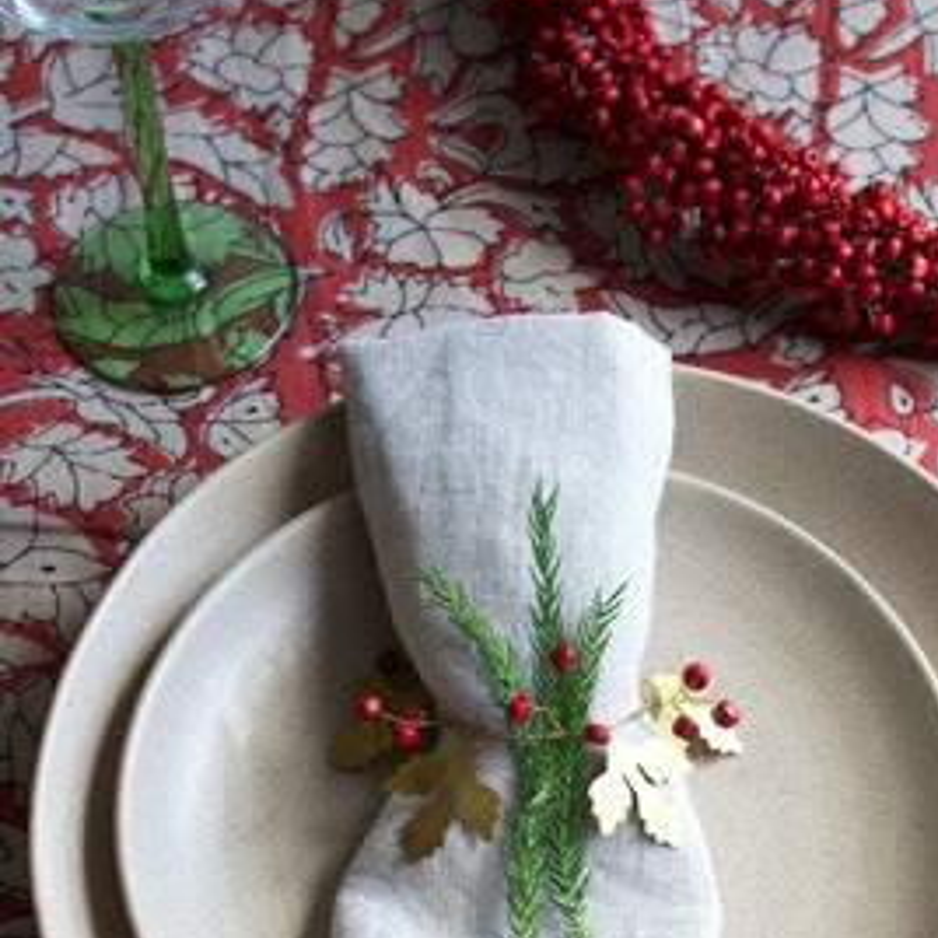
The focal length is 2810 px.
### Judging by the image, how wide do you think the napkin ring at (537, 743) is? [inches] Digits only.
3.6

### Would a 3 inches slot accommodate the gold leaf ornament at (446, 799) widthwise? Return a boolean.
True

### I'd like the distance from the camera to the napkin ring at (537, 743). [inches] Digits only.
29.0

